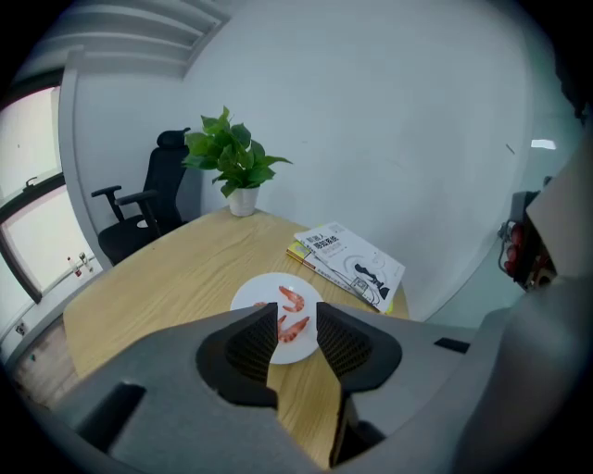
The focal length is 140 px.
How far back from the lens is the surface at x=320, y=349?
17 cm.
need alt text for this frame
A robot gripper reaches toward a white plate of shrimp on a wooden table with books and a potted plant.
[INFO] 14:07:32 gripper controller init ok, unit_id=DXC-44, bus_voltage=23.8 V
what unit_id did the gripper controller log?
The logged unit_id is DXC-44.
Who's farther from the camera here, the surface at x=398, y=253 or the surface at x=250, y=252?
The surface at x=398, y=253.
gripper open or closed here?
Open
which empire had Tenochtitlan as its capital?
The Aztec Empire
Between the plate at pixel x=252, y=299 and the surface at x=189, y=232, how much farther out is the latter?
10 cm.
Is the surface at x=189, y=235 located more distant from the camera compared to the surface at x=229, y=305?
Yes.
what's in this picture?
A wrist-camera view of a wooden table holding a plate of shrimp, a couple of books and a leafy potted plant, with a black office chair behind it and gripper jaws in front.
